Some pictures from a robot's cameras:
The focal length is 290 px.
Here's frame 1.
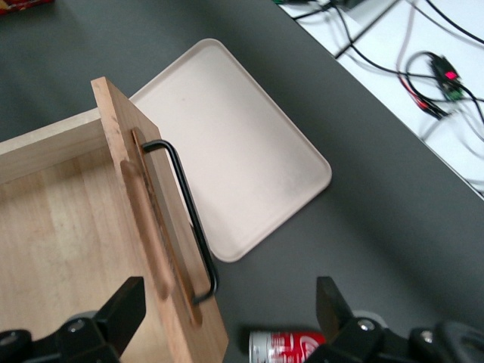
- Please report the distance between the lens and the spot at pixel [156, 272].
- 186 mm.
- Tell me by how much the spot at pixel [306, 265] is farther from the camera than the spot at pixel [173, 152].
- 268 mm.
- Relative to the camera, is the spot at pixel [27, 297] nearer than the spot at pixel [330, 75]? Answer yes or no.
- Yes.
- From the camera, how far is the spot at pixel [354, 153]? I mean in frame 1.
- 546 mm.
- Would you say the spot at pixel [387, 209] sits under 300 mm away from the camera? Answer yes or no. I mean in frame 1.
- No.
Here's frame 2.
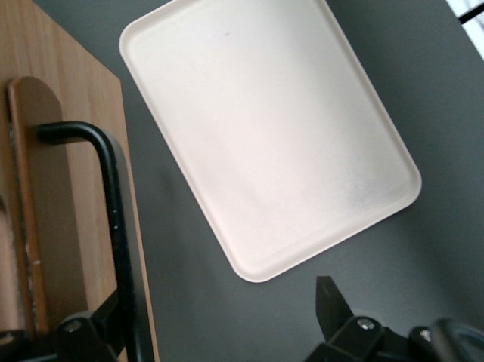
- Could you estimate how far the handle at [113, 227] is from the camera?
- 119 mm.
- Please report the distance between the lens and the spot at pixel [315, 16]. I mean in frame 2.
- 384 mm.
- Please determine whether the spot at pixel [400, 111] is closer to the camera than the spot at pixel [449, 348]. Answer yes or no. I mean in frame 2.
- No.
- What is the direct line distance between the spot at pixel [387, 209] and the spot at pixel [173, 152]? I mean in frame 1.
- 428 mm.
